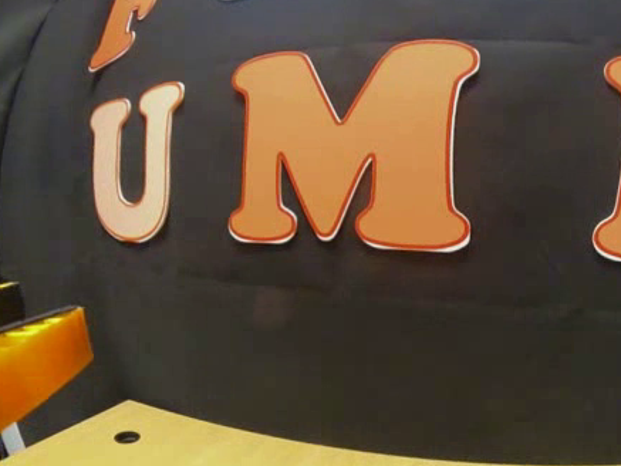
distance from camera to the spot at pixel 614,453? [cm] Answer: 51.4 cm
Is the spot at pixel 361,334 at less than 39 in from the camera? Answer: Yes
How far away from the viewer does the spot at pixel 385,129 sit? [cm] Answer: 61.5 cm
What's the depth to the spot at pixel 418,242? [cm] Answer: 60.4 cm
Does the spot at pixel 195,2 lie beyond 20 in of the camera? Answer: Yes
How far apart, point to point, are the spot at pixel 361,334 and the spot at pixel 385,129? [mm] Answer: 334 mm
